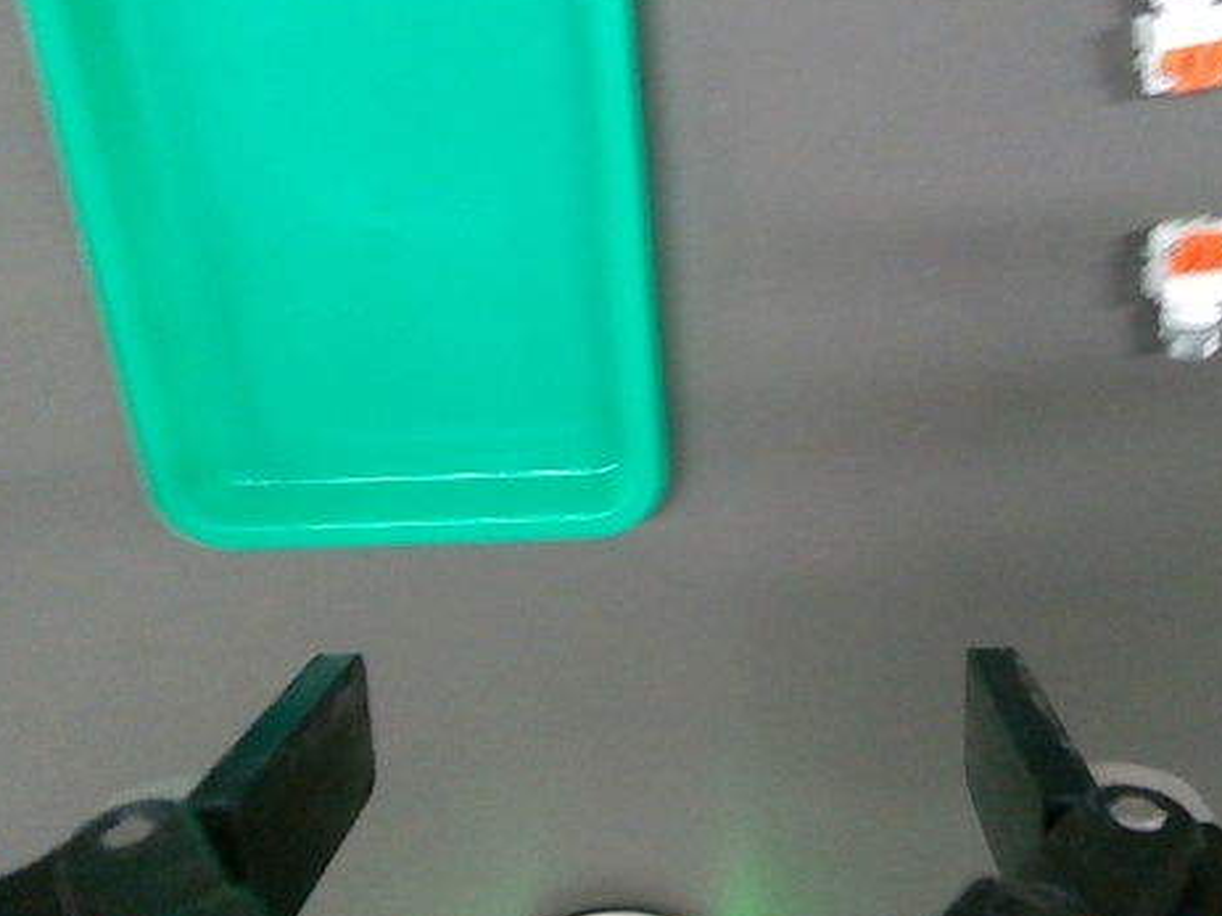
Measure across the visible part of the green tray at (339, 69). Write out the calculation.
Actual size ≈ 26.6 cm
Opposite edges: (78, 217), (641, 173)
Size in pixels = √((641 − 78)² + (217 − 173)²) = 565 px
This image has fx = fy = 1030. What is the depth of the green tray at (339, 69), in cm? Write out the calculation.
Distance from the camera = focal length × actual size ÷ size in pixels = 1030 × 26.6 ÷ 565 = 48.5 cm
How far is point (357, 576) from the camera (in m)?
0.566
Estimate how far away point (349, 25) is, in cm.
47.1
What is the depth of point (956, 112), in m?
0.483
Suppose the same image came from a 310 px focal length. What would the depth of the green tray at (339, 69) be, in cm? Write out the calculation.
Distance from the camera = focal length × actual size ÷ size in pixels = 310 × 26.6 ÷ 565 = 14.6 cm
